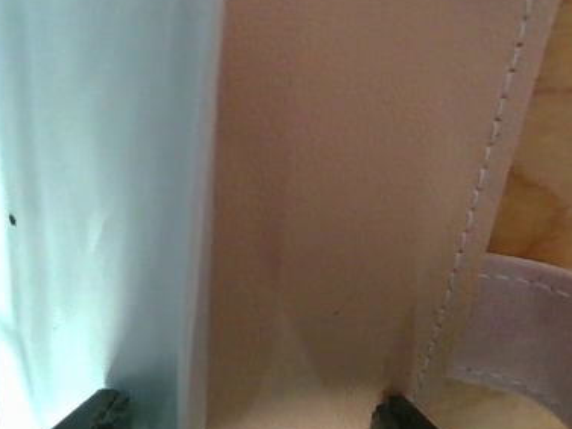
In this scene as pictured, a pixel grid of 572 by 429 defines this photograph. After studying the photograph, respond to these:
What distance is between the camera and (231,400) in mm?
97

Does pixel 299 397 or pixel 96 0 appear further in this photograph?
pixel 299 397

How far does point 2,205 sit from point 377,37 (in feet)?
0.182

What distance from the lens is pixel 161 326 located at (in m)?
0.089

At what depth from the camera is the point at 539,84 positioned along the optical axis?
0.076 m

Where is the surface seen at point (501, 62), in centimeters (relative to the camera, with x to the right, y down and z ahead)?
(2.6, -1.8, 7.3)

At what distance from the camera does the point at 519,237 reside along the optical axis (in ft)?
0.277

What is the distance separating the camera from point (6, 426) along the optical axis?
9.8 centimetres

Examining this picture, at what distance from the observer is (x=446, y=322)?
0.089 m

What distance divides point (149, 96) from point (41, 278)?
33 mm

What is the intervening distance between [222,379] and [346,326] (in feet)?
0.073

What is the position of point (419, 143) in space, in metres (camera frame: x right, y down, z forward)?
(0.017, -0.009, 0.078)

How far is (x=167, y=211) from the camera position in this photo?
0.266ft

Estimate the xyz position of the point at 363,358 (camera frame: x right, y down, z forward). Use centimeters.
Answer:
(1.2, 2.2, 9.2)

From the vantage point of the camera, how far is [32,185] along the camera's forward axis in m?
0.080

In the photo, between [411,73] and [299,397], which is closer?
[411,73]

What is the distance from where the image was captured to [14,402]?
96 mm

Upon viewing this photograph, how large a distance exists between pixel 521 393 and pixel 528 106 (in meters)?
0.044
